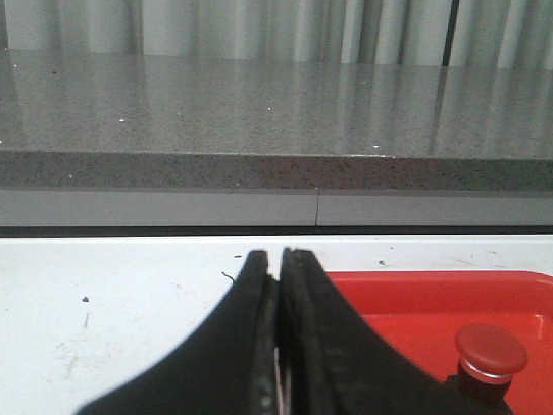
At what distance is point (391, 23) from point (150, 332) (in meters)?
0.925

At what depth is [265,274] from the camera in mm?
110

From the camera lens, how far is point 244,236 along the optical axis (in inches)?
21.69

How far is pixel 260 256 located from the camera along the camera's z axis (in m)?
0.119

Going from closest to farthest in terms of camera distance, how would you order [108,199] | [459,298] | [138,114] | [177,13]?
[459,298] < [108,199] < [138,114] < [177,13]

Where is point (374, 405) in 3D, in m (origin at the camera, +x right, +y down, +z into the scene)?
(0.012, 0.024, 0.063)

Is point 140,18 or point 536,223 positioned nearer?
point 536,223

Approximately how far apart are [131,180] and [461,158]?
34.7cm

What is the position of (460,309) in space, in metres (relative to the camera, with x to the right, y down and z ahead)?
(0.157, 0.087, 0.435)

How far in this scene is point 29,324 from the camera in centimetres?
40.5

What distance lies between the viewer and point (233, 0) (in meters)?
1.019

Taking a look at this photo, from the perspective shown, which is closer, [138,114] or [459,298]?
[459,298]

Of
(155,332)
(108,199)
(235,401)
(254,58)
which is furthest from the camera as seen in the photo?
(254,58)

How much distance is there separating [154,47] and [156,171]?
1.948 feet

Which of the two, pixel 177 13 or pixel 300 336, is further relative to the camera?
pixel 177 13

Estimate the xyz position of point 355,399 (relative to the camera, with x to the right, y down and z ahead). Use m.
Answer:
(0.010, 0.024, 0.065)

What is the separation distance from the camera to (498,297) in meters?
0.437

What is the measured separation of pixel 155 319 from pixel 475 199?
370mm

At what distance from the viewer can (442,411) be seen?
0.205 feet

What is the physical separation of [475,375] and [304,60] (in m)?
0.925

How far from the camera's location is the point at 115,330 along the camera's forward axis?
402mm

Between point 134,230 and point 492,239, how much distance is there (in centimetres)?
40.0

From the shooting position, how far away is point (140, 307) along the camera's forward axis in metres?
0.430
